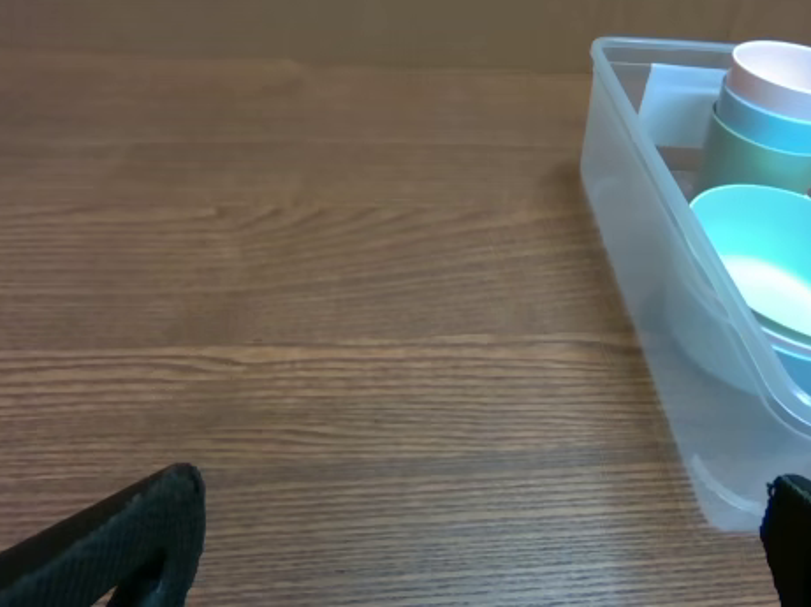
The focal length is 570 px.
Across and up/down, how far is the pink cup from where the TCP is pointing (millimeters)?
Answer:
Right 172 mm and up 39 mm
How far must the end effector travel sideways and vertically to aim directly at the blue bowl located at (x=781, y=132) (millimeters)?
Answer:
Right 160 mm and up 14 mm
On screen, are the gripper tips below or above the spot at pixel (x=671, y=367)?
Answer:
Below
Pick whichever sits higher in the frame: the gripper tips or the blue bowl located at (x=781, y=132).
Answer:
The blue bowl located at (x=781, y=132)
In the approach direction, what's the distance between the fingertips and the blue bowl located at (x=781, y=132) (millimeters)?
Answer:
247 mm
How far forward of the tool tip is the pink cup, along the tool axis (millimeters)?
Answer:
273 mm
